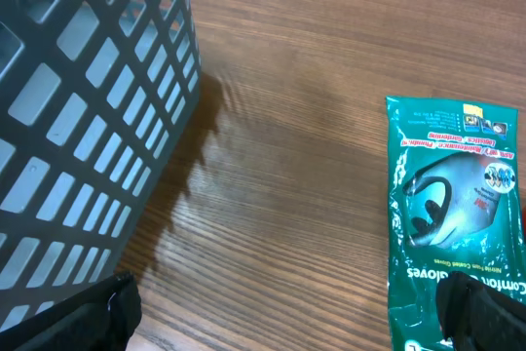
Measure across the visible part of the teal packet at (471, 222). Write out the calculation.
Physical size ≈ 12.3 cm
Edge pixels: (391, 223), (520, 222)
Apparent size = √((520 − 391)² + (223 − 222)²) = 129 px
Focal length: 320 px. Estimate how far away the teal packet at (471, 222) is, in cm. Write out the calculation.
Distance = focal length × physical size ÷ apparent size = 320 × 12.3 ÷ 129 = 30.5 cm
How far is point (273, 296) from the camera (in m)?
0.287
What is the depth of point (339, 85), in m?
0.362
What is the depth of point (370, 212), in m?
0.314
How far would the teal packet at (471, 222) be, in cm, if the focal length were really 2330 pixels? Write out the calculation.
Distance = focal length × physical size ÷ apparent size = 2330 × 12.3 ÷ 129 = 222.2 cm
